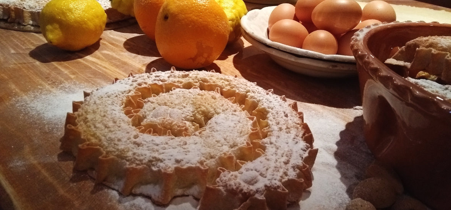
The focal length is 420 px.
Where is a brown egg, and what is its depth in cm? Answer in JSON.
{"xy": [288, 33], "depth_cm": 58.1}
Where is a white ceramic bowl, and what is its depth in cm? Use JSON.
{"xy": [293, 54], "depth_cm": 54.8}
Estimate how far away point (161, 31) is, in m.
0.559
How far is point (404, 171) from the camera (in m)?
0.394
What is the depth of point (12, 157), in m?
0.420
